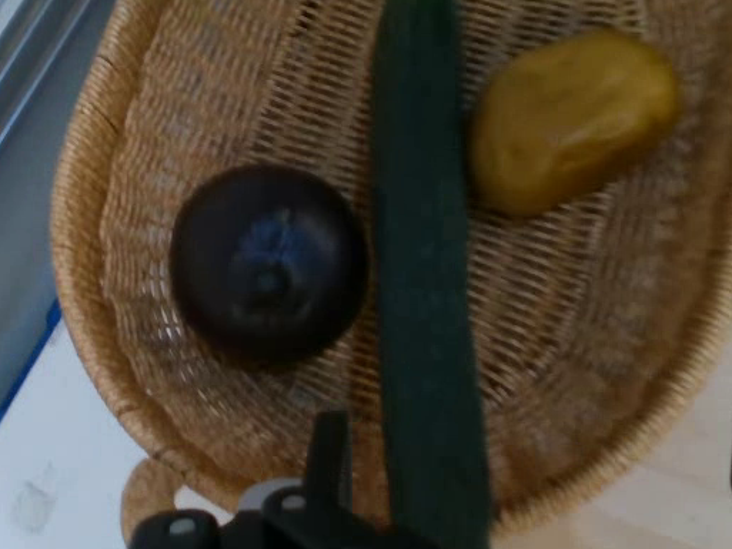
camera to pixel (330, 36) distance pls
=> 42.7 centimeters.
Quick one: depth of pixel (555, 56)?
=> 35.5 centimeters.
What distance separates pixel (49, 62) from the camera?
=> 52.7 centimeters.
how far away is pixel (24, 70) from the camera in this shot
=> 51.4 centimeters.
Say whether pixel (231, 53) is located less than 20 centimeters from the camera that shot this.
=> No.
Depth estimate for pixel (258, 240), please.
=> 32.9 centimeters.
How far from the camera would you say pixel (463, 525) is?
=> 28.4 centimeters.
